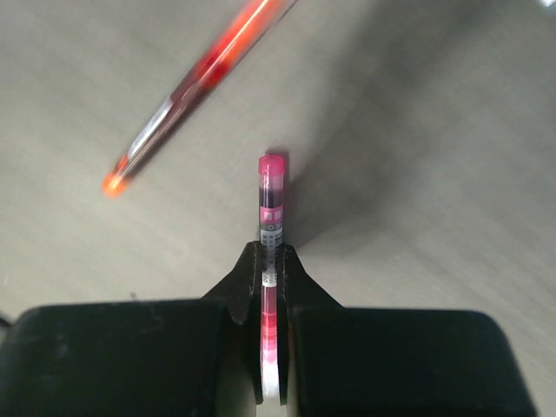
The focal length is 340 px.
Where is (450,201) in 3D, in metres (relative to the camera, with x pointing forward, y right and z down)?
(0.123, 0.062, -0.003)

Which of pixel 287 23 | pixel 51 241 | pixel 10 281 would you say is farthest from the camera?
pixel 10 281

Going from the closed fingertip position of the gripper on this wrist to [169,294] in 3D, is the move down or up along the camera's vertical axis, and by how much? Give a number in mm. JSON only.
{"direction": "down", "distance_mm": 33}

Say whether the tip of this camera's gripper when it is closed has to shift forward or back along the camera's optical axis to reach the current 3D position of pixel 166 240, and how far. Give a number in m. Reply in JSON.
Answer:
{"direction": "forward", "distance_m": 0.024}

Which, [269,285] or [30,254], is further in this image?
[30,254]

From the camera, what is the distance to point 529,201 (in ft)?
0.378

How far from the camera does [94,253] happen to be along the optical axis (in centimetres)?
19.7

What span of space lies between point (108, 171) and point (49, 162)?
0.033 m

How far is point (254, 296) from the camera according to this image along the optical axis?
96 mm

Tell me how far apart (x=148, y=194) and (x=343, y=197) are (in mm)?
90

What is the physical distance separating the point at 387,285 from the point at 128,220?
0.130 m

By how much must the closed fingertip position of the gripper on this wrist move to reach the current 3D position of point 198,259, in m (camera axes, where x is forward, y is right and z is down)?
(0.026, -0.039, 0.008)

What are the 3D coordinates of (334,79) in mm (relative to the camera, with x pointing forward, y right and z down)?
(110, 18, -42)

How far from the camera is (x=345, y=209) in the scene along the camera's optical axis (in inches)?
5.36

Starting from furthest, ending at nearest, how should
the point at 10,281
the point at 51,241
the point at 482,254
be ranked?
the point at 10,281 > the point at 51,241 > the point at 482,254

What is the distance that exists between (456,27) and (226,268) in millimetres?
138

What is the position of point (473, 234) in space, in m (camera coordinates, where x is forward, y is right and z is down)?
(0.128, 0.073, 0.010)

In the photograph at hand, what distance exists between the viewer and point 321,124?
0.392ft

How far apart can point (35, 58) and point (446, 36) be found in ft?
0.494

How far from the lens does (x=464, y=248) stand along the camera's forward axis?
5.20 inches

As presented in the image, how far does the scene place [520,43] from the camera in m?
0.092

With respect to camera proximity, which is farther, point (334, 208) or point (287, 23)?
point (334, 208)

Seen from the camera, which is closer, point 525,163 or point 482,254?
point 525,163

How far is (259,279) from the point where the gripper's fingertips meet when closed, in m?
0.037

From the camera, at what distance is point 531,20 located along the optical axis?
8.9 centimetres

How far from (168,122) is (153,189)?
3.7cm

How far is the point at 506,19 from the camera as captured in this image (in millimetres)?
90
